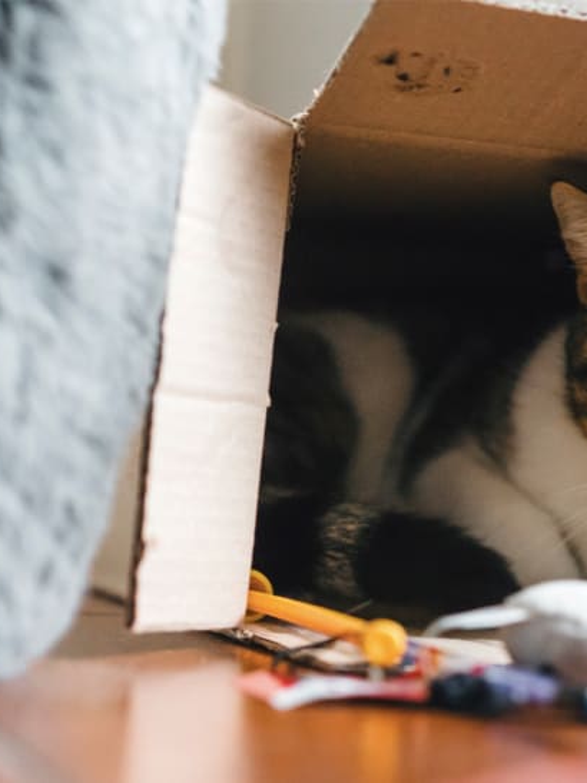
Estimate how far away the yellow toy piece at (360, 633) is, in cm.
54.1
